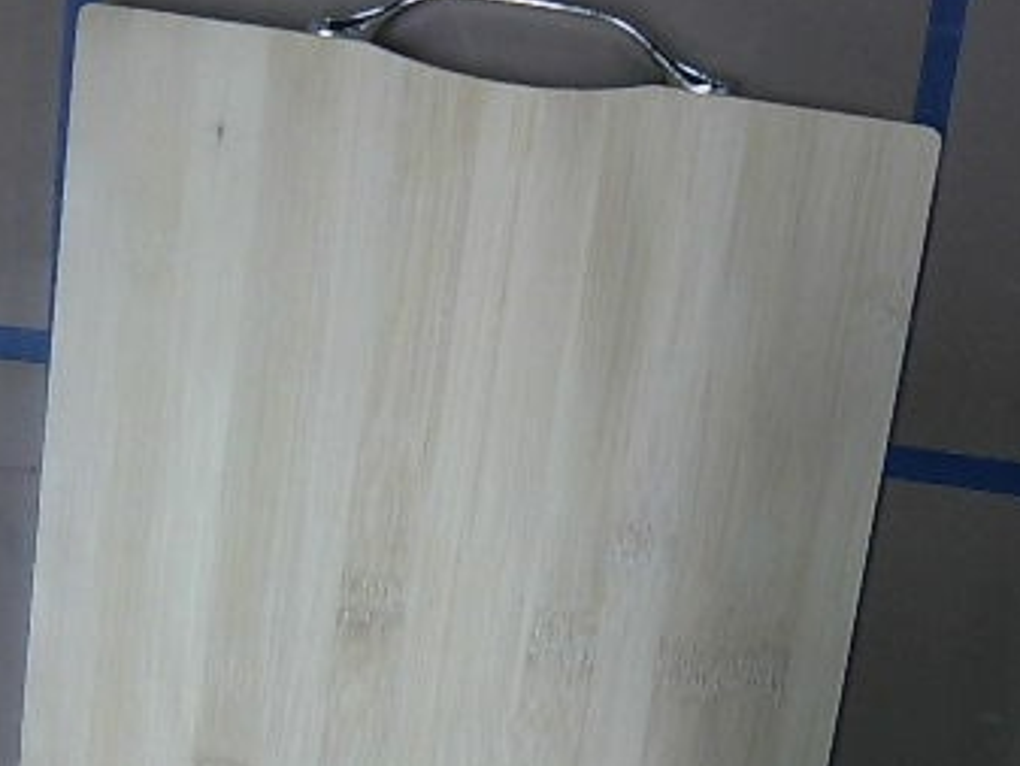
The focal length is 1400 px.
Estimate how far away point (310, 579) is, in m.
0.409
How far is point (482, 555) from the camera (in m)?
0.406
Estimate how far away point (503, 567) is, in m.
0.406
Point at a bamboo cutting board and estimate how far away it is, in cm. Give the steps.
Position in the image: (449, 613)
Endpoints: (38, 545), (847, 666)
Size in pixels = √((847 - 38)² + (666 - 545)²) = 818 px
Real size ≈ 24.0 cm
Distance from the camera = focal length × real size / size in pixels = 1400 × 24.0 / 818 = 41.1 cm
